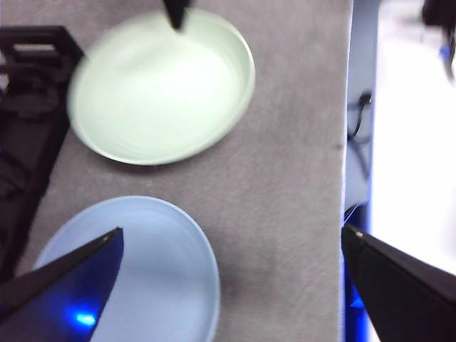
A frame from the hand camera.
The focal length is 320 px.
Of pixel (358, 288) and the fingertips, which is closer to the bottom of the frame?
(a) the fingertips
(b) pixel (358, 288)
b
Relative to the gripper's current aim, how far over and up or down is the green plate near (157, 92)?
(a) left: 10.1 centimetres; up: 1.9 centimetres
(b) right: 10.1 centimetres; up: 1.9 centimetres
a
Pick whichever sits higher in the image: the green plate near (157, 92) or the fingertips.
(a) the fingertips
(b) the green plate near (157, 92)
b
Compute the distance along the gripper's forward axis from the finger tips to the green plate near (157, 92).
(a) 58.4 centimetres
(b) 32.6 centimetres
b
